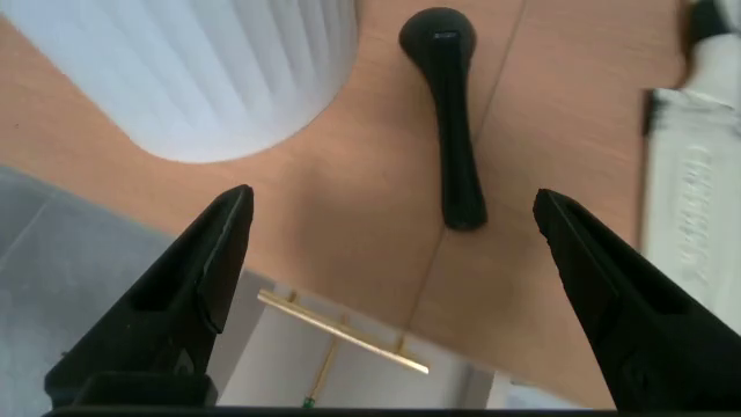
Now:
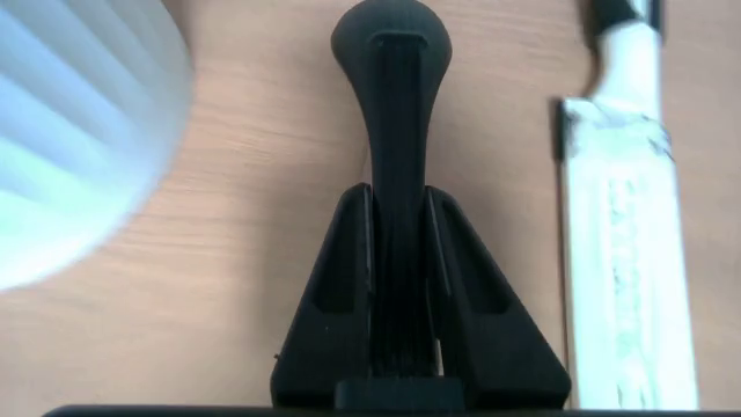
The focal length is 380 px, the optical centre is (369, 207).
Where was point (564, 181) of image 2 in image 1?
[648, 149]
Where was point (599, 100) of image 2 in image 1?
[687, 91]
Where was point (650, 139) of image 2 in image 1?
[729, 124]
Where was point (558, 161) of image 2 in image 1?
[645, 135]
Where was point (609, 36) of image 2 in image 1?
[702, 45]
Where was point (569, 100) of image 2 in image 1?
[661, 89]
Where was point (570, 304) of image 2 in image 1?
[644, 237]
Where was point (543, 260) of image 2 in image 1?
[624, 205]
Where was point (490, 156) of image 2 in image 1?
[587, 126]
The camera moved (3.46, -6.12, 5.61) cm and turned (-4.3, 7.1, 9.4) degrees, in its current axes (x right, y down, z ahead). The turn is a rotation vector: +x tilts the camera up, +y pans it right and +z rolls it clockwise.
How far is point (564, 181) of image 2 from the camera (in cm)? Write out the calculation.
Match in image 1: (648, 149)
Lens distortion: small
Without the rotation = (648, 149) rotated by (4.3, -7.1, -9.4) degrees = (571, 86)
Disparity in y = 86 - 181 = -95 px
Pixels from centre = 86 - 207 = -121 px
Depth = (focal length · move down - pixels from centre · move ahead) / disparity = (380 · (-6.12) - (-121) · 5.61) / (-95) = (-2325.6 - (-678.81)) / (-95) = -1646.79 / (-95) = 17.3 cm
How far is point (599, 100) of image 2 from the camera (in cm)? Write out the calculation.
Match in image 1: (687, 91)
Lens distortion: small
Without the rotation = (687, 91) rotated by (4.3, -7.1, -9.4) degrees = (599, 26)
Disparity in y = 26 - 100 = -74 px
Pixels from centre = 26 - 207 = -181 px
Depth = (focal length · move down - pixels from centre · move ahead) / disparity = (380 · (-6.12) - (-181) · 5.61) / (-74) = (-2325.6 - (-1015.41)) / (-74) = -1310.19 / (-74) = 17.7 cm
